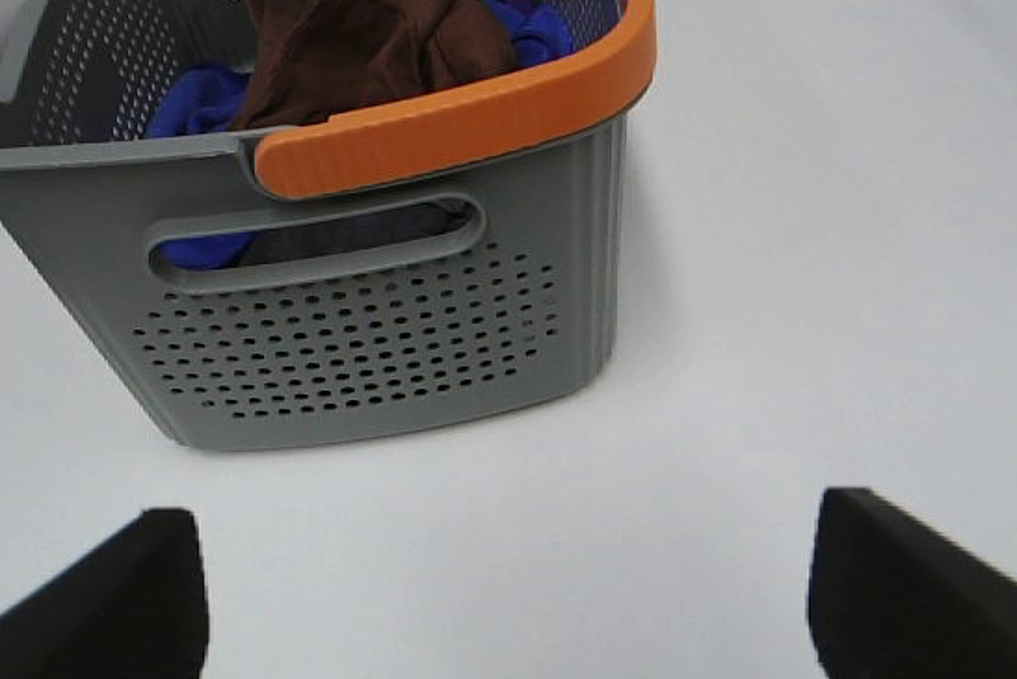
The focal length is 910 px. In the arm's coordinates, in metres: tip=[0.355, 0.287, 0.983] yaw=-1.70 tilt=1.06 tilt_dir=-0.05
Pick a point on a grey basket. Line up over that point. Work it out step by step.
Grey basket: at (374, 335)
Going straight down, the gripper lands: below the image
Offset right in the image ≈ -0.069 m
Offset up in the image ≈ 0.182 m
Image right, in the arm's axes = (cos(yaw), sin(yaw)) = (cos(-1.70), sin(-1.70)) = (-0.129, -0.992)
Image up, in the arm's axes = (-sin(yaw), cos(yaw)) = (0.992, -0.129)
Move = offset right × image right + offset up × image up = -0.069 × (-0.129, -0.992) + 0.182 × (0.992, -0.129) = (0.189, 0.045) m
Target = tip + move = (0.355, 0.287) + (0.189, 0.045) = (0.544, 0.332) m
Distance to move = √(0.189² + 0.045²) = 0.194 m
Lined up to begin with (within 0.02 m)? 0.194 ≥ 0.02, so no
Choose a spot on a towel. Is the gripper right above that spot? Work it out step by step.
Towel: at (363, 12)
Going straight down, the gripper lands: below the image
Offset right in the image ≈ -0.087 m
Offset up in the image ≈ 0.381 m
Image right, in the arm's axes = (cos(yaw), sin(yaw)) = (cos(-1.70), sin(-1.70)) = (-0.129, -0.992)
Image up, in the arm's axes = (-sin(yaw), cos(yaw)) = (0.992, -0.129)
Move = offset right × image right + offset up × image up = -0.087 × (-0.129, -0.992) + 0.381 × (0.992, -0.129) = (0.389, 0.037) m
Target = tip + move = (0.355, 0.287) + (0.389, 0.037) = (0.744, 0.324) m
Distance to move = √(0.389² + 0.037²) = 0.391 m
Lined up (within 0.02 m)? 0.391 ≥ 0.02, so no
